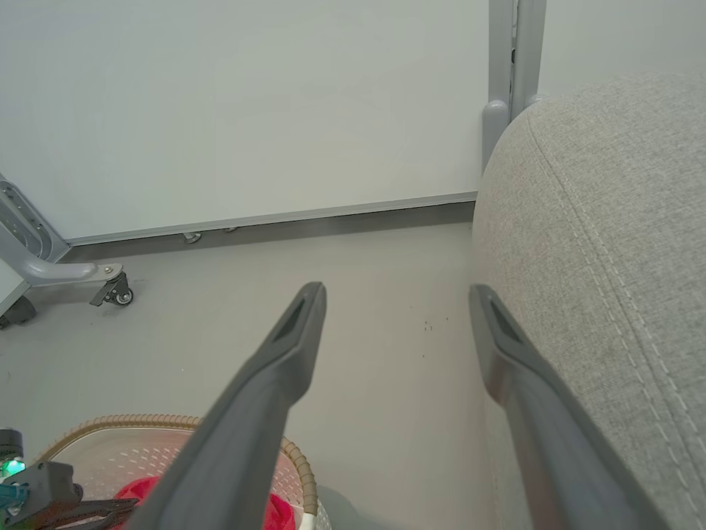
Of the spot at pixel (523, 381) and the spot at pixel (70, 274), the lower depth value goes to the spot at pixel (523, 381).
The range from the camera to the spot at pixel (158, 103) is 62 centimeters.
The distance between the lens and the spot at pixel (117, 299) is 74 centimeters.
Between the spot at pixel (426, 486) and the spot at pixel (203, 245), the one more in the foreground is the spot at pixel (426, 486).
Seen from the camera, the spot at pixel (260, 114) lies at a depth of 61 centimeters.
